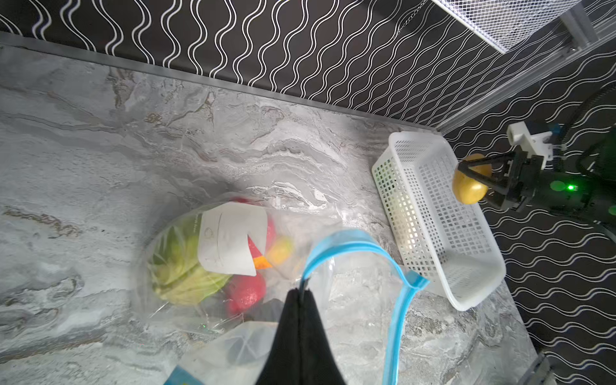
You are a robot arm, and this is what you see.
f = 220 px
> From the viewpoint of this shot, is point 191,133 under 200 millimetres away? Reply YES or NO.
NO.
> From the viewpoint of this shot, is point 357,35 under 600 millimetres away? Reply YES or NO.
YES.
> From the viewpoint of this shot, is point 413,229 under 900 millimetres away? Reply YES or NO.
YES.
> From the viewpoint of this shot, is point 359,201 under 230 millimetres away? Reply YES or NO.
NO.
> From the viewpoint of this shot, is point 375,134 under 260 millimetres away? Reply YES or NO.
NO.
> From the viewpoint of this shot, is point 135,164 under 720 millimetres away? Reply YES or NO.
YES.
